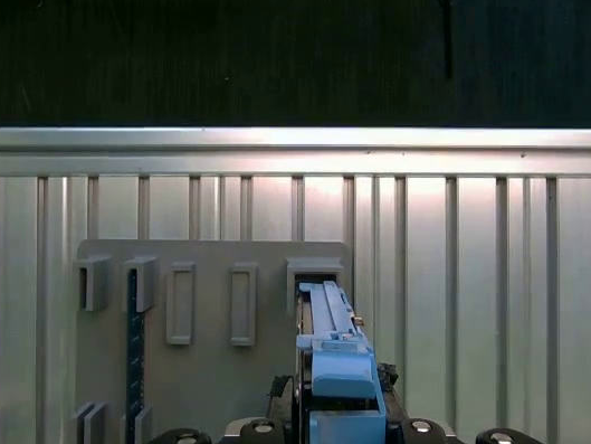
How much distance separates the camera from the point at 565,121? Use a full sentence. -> In this image, the depth of the point at 565,121 is roughly 115.0 cm.
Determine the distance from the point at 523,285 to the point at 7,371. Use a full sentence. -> Going straight from the point at 523,285 to the point at 7,371 covers 40.4 cm.
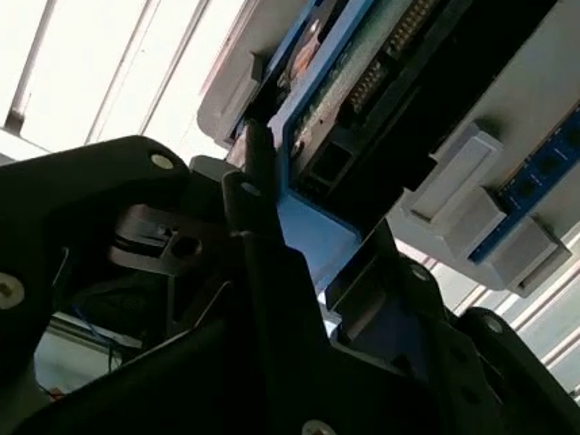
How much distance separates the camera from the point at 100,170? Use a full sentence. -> In this image, the depth of the point at 100,170 is roughly 9.6 cm.
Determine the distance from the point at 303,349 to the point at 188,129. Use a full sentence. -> Going straight from the point at 303,349 to the point at 188,129 covers 21.1 cm.
